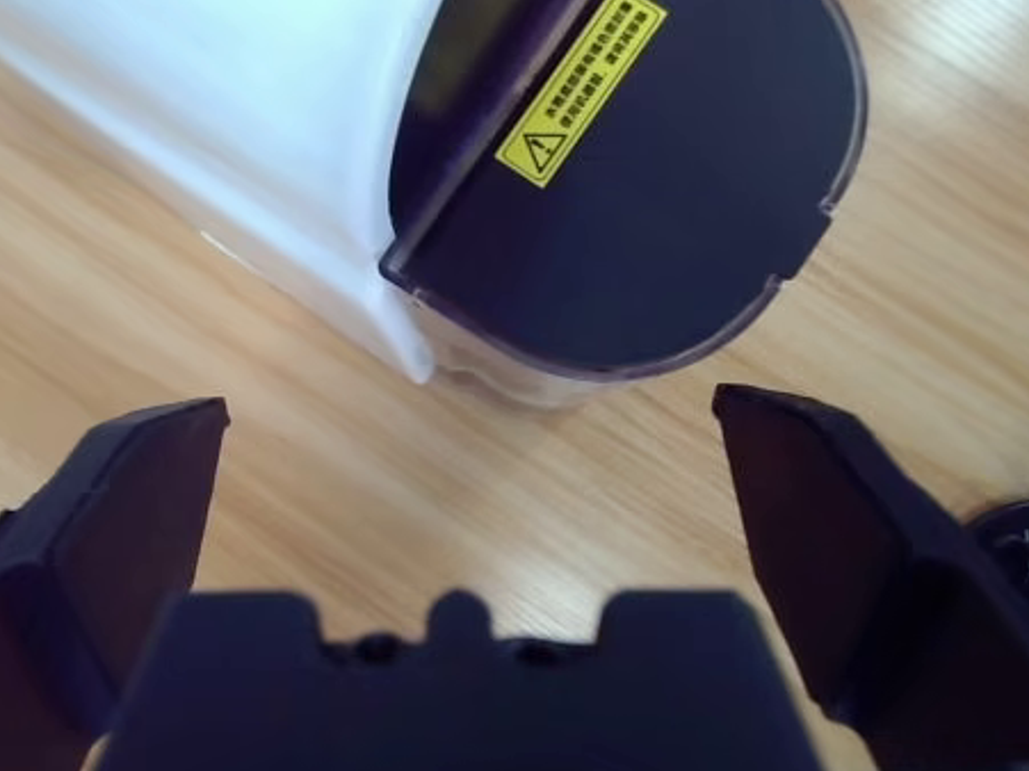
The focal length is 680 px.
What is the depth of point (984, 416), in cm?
29.9
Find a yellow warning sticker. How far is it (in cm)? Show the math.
Location: (582, 83)
Endpoints: (557, 67), (605, 102)
Size in the image = √((605 − 557)² + (102 − 67)²) = 59 px
Actual size ≈ 1.2 cm
Distance = focal length × actual size ÷ size in the image = 680 × 1.2 ÷ 59 = 13.8 cm
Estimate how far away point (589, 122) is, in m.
0.139
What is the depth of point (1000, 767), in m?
0.068
